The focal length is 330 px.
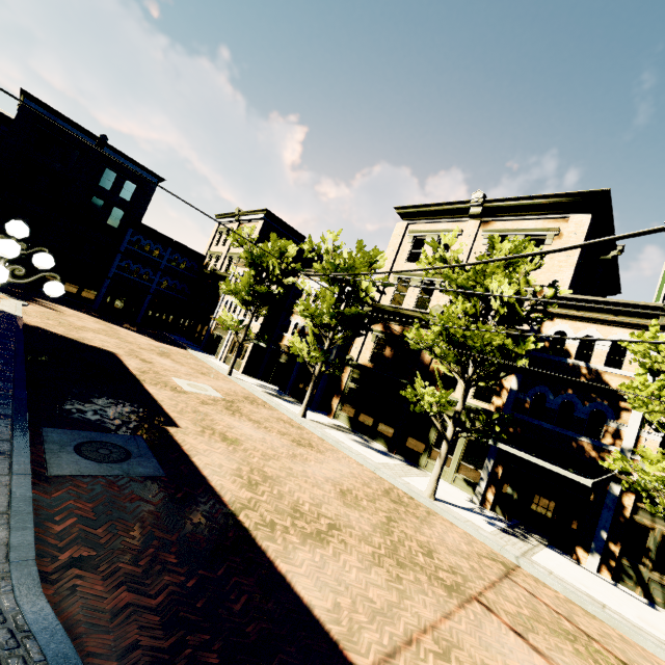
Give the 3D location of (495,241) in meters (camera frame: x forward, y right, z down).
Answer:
(12.80, 6.26, -3.50)

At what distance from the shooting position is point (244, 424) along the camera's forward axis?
1332cm

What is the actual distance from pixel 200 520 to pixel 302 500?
10.1 ft

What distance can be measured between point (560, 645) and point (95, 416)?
38.5 ft

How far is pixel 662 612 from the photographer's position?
32.7ft

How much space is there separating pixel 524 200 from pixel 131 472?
20125 mm

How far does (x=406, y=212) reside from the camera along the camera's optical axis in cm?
2248

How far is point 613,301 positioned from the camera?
1308 centimetres

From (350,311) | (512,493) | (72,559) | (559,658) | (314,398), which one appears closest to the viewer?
(72,559)

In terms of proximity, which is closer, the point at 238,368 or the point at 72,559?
the point at 72,559

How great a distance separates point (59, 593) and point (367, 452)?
13.4 meters

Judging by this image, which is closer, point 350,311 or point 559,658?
point 559,658

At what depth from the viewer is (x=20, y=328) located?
14.1m

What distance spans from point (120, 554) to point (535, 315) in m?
15.6

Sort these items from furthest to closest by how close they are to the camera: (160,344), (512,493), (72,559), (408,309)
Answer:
(160,344) → (408,309) → (512,493) → (72,559)

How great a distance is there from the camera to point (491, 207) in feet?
60.8

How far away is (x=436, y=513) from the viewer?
37.7 ft

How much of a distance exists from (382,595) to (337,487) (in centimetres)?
442

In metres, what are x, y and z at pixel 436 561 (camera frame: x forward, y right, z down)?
(8.04, 2.52, 5.54)

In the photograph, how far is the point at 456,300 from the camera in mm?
12492

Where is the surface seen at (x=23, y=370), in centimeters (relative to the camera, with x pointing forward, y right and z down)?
(962, -894, 110)

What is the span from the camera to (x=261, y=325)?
1046 inches
